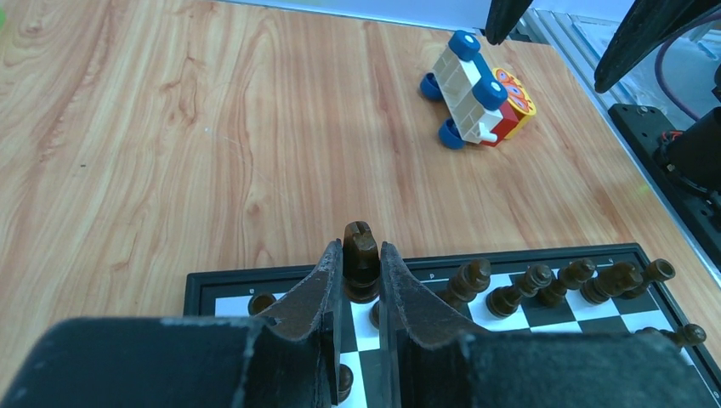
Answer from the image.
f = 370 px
estimated depth of the spot at pixel (x=227, y=175): 26 cm
closest to lens, the spot at pixel (x=88, y=74) or the spot at pixel (x=262, y=240): the spot at pixel (x=262, y=240)
the spot at pixel (x=564, y=325) depth estimate: 23 cm
the spot at pixel (x=655, y=323) camera depth: 24 cm
